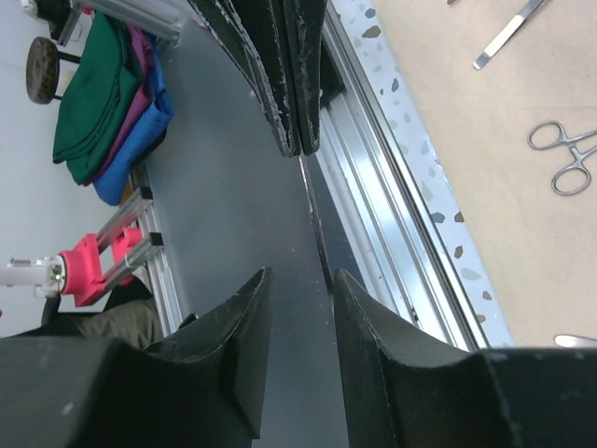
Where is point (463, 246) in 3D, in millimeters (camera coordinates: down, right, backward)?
(18, 165, -384)

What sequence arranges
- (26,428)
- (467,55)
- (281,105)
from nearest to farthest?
(26,428), (281,105), (467,55)

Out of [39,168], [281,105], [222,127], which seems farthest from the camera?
[39,168]

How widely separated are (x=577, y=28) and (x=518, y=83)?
0.192 ft

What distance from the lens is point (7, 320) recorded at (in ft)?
5.61

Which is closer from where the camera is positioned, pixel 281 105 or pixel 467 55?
pixel 281 105

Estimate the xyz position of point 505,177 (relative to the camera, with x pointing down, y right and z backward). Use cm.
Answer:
(-5.1, 19.5, -35.6)

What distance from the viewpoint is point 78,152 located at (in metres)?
0.79

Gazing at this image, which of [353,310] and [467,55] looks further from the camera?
[467,55]

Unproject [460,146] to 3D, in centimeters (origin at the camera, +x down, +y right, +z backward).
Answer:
(-8.8, 16.2, -38.3)

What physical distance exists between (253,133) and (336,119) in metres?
0.16

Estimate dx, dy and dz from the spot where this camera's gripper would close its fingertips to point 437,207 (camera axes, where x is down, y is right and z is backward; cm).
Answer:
(-4.2, 14.6, -25.2)

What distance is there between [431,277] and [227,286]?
1.170 feet

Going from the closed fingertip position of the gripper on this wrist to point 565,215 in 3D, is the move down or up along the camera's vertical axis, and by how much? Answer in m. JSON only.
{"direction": "up", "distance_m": 0.031}

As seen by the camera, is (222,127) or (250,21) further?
(222,127)

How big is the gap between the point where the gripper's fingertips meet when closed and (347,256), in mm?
328

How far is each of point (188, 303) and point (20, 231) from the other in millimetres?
1819

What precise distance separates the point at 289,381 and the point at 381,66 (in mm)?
445

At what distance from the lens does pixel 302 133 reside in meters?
0.13

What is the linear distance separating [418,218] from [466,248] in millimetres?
62

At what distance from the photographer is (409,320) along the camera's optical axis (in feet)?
1.38

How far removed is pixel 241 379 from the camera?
0.232 ft

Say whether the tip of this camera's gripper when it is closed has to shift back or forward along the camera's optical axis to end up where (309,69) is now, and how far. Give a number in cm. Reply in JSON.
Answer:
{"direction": "back", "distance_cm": 4.0}

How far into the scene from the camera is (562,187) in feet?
1.07

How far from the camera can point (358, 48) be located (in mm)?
468

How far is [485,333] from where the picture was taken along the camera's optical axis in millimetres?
369

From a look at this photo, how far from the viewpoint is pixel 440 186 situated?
1.310 ft
